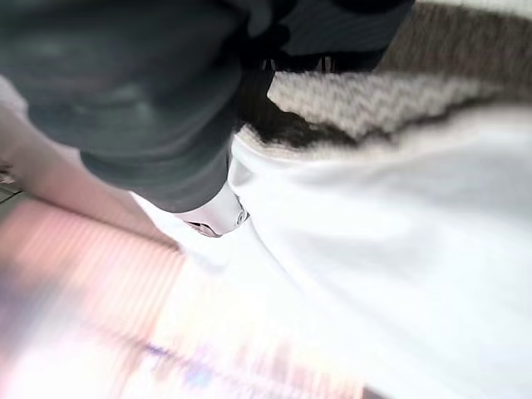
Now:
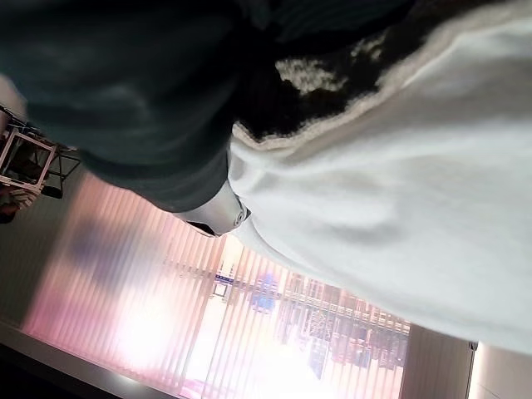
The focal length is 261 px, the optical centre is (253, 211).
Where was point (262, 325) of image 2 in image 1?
out of view
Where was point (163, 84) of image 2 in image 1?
on the gripper
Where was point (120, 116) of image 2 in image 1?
on the gripper
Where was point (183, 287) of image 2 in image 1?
[102, 357]
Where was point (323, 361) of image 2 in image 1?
out of view
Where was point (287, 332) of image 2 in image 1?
out of view
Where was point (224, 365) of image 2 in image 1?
out of view
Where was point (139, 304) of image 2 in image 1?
[40, 376]
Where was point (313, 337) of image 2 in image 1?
out of view
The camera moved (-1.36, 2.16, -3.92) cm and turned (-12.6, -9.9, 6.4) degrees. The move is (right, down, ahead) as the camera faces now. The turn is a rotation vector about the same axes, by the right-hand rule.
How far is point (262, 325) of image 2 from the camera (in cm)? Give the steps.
Match in image 1: out of view, so can't triangulate
Depth by eye ~ 159.1 cm
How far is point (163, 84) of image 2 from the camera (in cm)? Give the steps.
Match in image 1: it moves with the camera, so can't triangulate
Depth by eye ~ 7.8 cm
